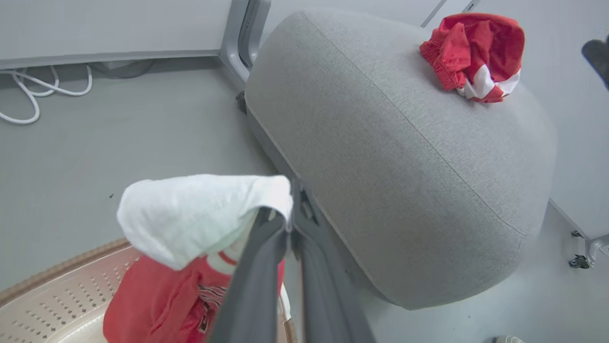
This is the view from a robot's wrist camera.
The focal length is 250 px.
Given the point at x=42, y=255 and the point at x=458, y=334, the farther one from the lens is the point at x=458, y=334.
By my estimate, the point at x=89, y=73 is 54.5cm from the camera.
In camera coordinates, the point at x=383, y=283 has a depth of 41.3cm.
The point at x=383, y=283 and the point at x=458, y=334 sit about 36.6cm from each other.
From the lens, the point at x=98, y=297 is about 31.2cm away.
